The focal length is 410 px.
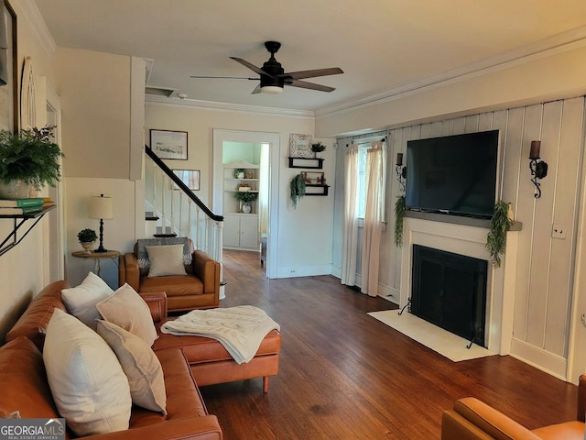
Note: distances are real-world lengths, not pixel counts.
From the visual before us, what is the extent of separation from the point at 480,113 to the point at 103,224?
4.22 metres

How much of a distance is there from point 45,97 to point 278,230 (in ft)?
13.1

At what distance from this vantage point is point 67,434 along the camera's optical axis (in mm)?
1497

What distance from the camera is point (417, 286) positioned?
15.4 ft

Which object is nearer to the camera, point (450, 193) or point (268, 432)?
point (268, 432)

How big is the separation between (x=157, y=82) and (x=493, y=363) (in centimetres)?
445

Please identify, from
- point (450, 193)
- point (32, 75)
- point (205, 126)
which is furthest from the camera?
point (205, 126)

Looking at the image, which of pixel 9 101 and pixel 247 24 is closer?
pixel 9 101

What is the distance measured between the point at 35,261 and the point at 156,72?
7.75 feet

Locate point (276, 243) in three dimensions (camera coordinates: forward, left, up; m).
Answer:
(6.54, 0.25, -0.37)

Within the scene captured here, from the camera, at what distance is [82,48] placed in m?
3.65

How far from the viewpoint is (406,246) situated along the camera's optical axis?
191 inches

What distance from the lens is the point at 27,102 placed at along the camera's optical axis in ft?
8.28

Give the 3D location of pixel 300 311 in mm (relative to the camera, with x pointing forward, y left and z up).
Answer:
(4902, -92, -1080)

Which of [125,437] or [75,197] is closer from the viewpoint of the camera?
[125,437]

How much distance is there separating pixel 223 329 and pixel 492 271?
2.53 metres

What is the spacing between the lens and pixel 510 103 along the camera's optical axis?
3502 mm

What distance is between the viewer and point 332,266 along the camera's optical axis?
22.6ft

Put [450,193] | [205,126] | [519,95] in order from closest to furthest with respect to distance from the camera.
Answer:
1. [519,95]
2. [450,193]
3. [205,126]

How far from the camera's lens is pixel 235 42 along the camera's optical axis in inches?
130

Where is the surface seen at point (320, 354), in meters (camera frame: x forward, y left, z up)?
(3.67, -0.24, -1.19)

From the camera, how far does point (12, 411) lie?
4.09 feet

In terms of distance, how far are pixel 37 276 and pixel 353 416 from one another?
2.40 metres
